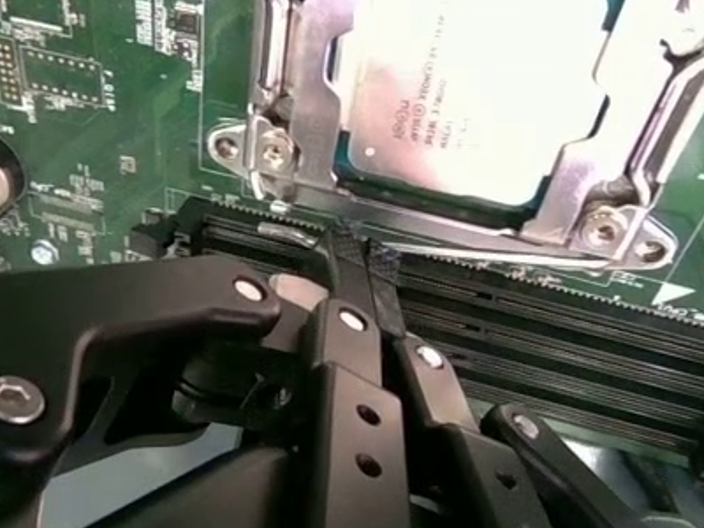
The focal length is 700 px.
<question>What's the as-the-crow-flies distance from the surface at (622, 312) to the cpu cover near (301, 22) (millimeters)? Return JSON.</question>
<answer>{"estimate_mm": 94}</answer>
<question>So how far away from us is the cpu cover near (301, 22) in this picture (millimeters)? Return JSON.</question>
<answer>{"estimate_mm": 133}</answer>
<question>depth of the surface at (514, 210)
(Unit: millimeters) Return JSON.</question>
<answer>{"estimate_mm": 149}</answer>
